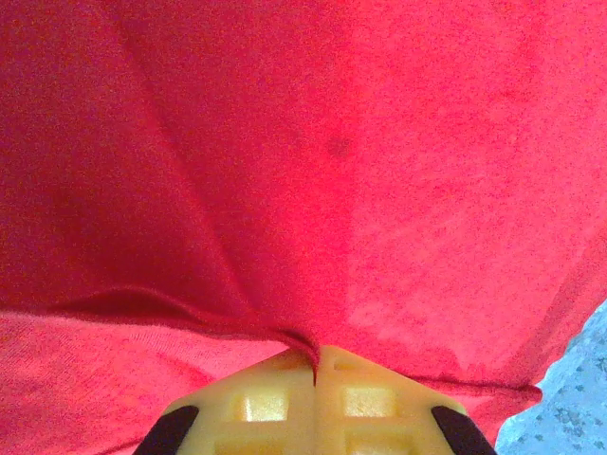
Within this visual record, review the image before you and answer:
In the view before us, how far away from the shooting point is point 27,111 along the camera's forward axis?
0.240 ft

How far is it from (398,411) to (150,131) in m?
0.079

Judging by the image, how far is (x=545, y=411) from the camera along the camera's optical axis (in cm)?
66.3

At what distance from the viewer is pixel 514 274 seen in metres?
0.259

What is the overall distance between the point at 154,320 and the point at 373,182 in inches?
3.41

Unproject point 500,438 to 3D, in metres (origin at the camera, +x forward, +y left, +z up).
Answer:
(0.549, -0.287, -0.314)

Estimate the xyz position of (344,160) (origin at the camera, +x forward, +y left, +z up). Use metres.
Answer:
(0.124, -0.012, 0.022)

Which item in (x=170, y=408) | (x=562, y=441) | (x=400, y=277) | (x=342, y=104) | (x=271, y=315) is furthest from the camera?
(x=562, y=441)

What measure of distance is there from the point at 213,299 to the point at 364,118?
2.98 inches

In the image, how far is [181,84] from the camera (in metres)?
0.086

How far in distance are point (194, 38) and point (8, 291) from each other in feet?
0.239

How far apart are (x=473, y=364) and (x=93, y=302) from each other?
0.962 ft

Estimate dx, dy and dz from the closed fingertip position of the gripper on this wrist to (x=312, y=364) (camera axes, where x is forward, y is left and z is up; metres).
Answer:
(-0.014, 0.000, 0.006)

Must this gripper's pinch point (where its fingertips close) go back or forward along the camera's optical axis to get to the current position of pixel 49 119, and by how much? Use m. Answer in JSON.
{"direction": "back", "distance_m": 0.017}

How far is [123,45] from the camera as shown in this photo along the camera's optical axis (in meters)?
0.077

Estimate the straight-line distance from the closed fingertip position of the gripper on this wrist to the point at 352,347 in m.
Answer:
0.096

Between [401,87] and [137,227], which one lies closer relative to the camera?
[137,227]

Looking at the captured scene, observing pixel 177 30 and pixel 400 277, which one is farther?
pixel 400 277

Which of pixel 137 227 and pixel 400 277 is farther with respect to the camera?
pixel 400 277

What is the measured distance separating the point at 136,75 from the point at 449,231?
0.504 ft

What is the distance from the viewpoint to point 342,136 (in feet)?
0.391

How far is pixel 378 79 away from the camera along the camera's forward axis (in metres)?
0.117

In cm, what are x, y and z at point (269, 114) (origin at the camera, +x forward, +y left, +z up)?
(10.2, 1.0, 3.1)

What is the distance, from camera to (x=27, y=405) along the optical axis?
0.100 metres

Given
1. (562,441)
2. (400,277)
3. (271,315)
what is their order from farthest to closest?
1. (562,441)
2. (400,277)
3. (271,315)

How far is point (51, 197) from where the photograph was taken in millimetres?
82

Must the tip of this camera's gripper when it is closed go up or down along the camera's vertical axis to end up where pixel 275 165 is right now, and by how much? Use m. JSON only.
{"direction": "up", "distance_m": 0.053}
